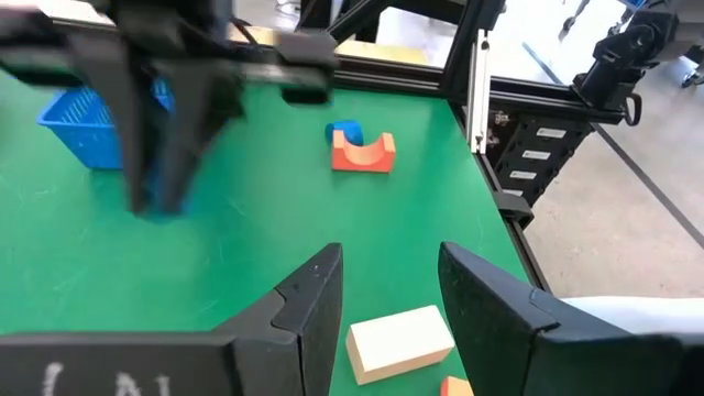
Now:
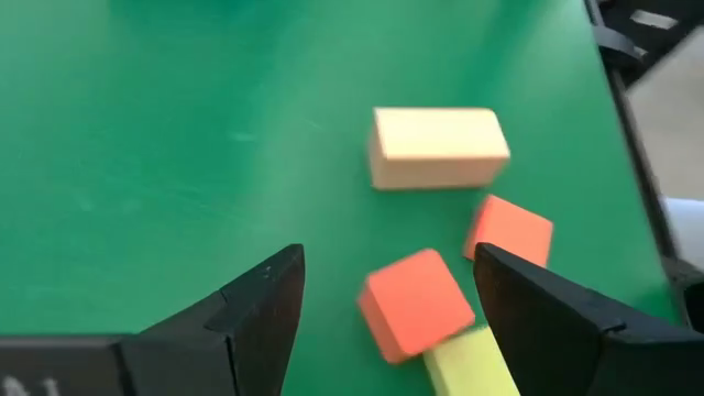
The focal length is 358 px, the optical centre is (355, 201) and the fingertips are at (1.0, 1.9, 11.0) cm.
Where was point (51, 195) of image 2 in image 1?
out of view
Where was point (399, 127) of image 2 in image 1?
[371, 336]
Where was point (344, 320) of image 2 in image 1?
out of view
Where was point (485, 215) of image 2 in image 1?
[444, 391]
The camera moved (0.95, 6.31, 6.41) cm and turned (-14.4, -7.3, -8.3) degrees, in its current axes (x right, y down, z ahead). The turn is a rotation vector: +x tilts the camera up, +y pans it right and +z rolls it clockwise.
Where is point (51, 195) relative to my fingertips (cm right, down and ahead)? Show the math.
Same point in image 1: out of view, so can't triangulate
Depth ~ 15.7 cm
Right of the camera ~ -13.5 cm
Down from the camera ~ -0.3 cm
From the fingertips = (right, down, depth) - fingertips = (-13.5, -0.3, 15.7) - (1.0, 1.9, 11.0) = (-14.5, -2.2, 4.7) cm
Between the fingers? no
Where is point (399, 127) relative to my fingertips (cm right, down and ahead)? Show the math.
Same point in image 1: (371, 336)
Lens distortion: small
With the camera's turn undone = (371, 336) rotated by (14.4, 7.3, 8.3) degrees = (402, 245)
Disparity in y = 245 - 127 = 118 px
Pixels from centre = 245 - 201 = 44 px
Depth = (focal length * move down - pixels from centre * move ahead) / disparity = (358 * 6.31 - 44 * 6.41) / 118 = (2258.98 - 282.04) / 118 = 1976.94 / 118 = 16.8 cm
Right of the camera = (x - centre x) * depth / focal length = (399 - 355) * 16.8 / 358 = 2.1 cm
Down from the camera = (y - centre y) * depth / focal length = (127 - 201) * 16.8 / 358 = -3.5 cm
From the fingertips = (right, down, depth) - fingertips = (2.1, -3.5, 16.8) - (1.0, 1.9, 11.0) = (1.1, -5.4, 5.8) cm
Between the fingers? no
